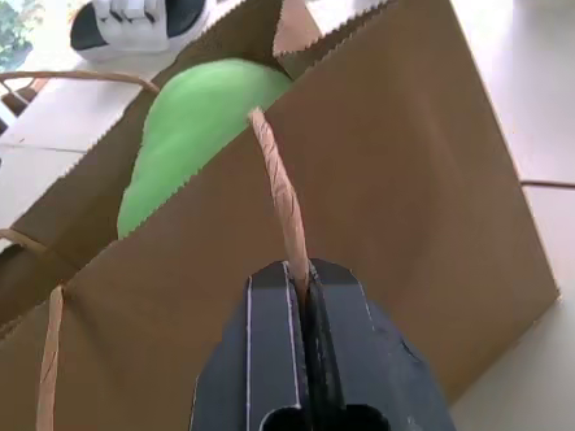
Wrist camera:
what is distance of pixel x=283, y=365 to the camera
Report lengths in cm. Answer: It's roughly 6.7 centimeters from the lens.
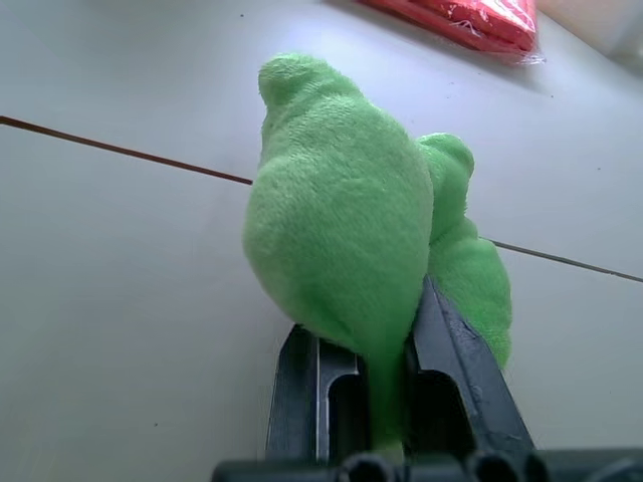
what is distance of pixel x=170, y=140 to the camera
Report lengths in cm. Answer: It's roughly 13.9 centimeters from the lens.
